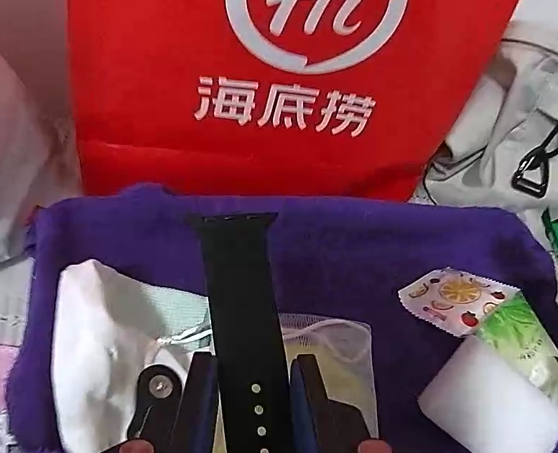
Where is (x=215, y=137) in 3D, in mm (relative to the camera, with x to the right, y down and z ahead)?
(-35, -49, 237)

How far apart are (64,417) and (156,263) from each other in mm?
105

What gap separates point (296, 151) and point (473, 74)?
11.6cm

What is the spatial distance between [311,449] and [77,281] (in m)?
0.133

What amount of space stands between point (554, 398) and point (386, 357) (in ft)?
0.367

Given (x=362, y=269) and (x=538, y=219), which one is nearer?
(x=362, y=269)

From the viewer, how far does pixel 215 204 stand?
9.54 inches

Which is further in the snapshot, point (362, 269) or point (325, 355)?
point (362, 269)

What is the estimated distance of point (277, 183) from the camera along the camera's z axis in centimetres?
26.9

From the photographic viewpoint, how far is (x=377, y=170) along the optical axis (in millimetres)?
275

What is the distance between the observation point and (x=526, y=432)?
19.1cm

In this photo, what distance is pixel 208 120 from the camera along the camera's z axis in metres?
0.227

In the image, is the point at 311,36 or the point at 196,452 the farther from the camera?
the point at 311,36

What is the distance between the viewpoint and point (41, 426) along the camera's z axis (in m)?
0.140

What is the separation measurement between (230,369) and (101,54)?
157 mm

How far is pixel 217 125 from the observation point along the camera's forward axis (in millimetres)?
230

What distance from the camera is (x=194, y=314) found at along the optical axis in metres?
0.214

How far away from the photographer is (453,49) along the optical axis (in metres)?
0.213

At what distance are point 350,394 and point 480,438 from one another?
0.083m

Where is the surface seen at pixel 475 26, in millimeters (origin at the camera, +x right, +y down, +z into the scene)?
(106, -108, 202)

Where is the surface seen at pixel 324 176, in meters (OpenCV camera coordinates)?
(0.028, -0.031, 0.271)

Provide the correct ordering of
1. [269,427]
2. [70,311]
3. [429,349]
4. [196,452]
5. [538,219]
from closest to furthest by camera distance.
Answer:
[196,452] → [269,427] → [70,311] → [429,349] → [538,219]

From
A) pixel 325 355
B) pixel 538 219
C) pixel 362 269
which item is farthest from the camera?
pixel 538 219
